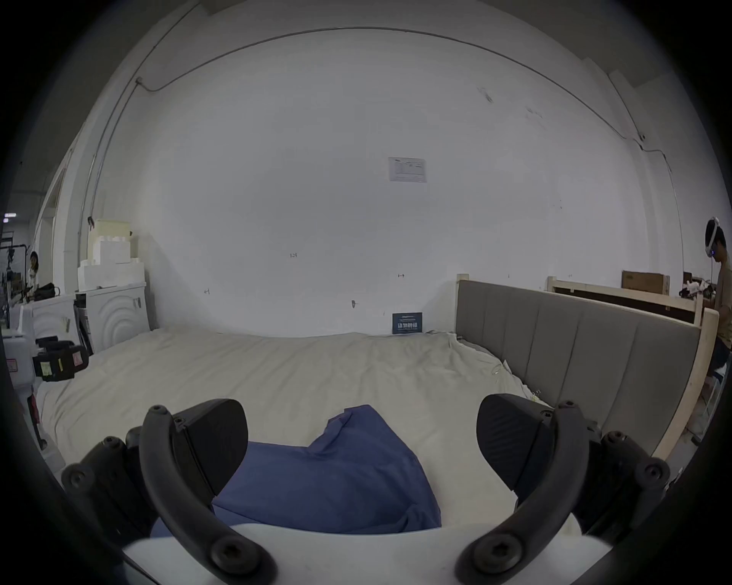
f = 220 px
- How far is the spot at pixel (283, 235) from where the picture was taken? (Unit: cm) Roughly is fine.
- 115 centimeters
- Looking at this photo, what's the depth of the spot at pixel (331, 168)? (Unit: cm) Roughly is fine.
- 111 centimeters
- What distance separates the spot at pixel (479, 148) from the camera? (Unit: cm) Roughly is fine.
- 110 centimeters
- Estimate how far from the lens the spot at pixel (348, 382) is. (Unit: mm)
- 666 millimeters
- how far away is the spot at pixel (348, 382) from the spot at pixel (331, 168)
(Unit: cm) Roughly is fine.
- 112 centimeters
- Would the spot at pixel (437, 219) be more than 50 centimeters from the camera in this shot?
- yes
